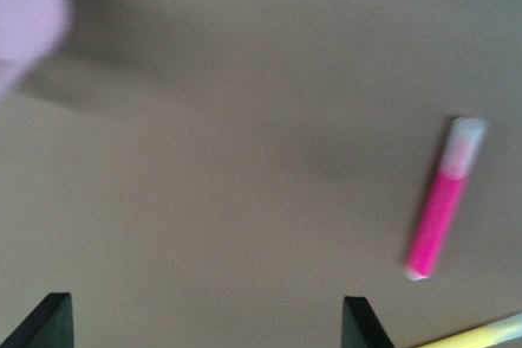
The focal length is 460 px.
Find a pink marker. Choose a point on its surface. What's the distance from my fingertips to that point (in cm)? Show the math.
Where the fingertips would meet: at (207, 324), depth ≈ 16.4 cm
Pink marker: at (467, 130), depth ≈ 25.9 cm
Ahead = object depth - fingertip depth = 25.9 - 16.4 = 9.5 cm
Right of the fingertips ≈ 14.1 cm
Down from the fingertips ≈ -7.4 cm
Total distance = √(ahead² + right² + down²) = √(9.5² + 14.1² + (-7.4)²) = 18.5 cm
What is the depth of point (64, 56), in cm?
25.8
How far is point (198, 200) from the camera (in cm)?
31.3
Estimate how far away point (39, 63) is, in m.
0.26
